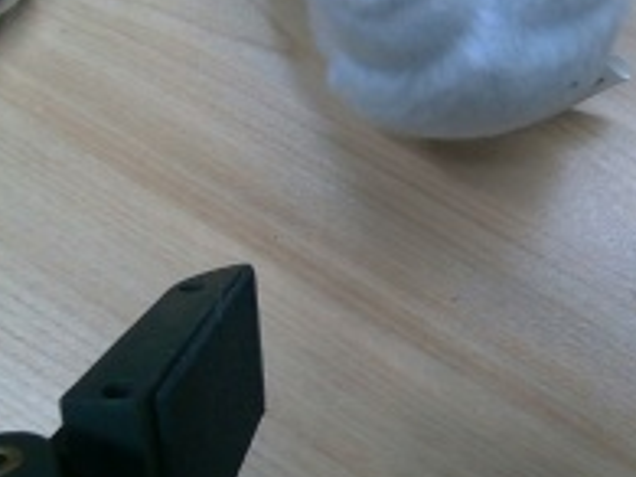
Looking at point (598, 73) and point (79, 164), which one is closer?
point (598, 73)

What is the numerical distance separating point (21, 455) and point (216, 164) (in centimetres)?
9.0

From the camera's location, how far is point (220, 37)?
0.16m

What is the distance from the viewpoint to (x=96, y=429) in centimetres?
7.1

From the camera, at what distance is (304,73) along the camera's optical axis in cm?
15.6

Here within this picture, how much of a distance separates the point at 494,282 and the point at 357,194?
0.03 m

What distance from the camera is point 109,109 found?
161 mm

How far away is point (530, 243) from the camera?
135 millimetres

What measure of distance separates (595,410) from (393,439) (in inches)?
1.49

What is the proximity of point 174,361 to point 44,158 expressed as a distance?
0.10 metres

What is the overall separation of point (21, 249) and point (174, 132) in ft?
0.13

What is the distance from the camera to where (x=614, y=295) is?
5.07 inches

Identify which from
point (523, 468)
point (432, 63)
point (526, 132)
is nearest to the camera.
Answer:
point (432, 63)

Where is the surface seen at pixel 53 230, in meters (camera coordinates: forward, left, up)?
(0.154, 0.052, 0.001)

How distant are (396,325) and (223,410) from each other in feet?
0.17

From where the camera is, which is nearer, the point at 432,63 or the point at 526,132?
the point at 432,63

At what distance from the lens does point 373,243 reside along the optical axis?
141mm

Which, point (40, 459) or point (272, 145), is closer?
point (40, 459)

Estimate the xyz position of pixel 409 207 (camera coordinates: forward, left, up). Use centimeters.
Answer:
(14.2, -1.9, 0.6)

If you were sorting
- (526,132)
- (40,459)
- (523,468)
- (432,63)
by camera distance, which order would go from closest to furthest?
(40,459) < (432,63) < (523,468) < (526,132)

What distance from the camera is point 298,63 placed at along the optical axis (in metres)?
0.16

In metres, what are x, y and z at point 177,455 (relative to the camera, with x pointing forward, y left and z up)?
(0.075, 0.014, -0.022)

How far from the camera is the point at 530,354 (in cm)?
12.8
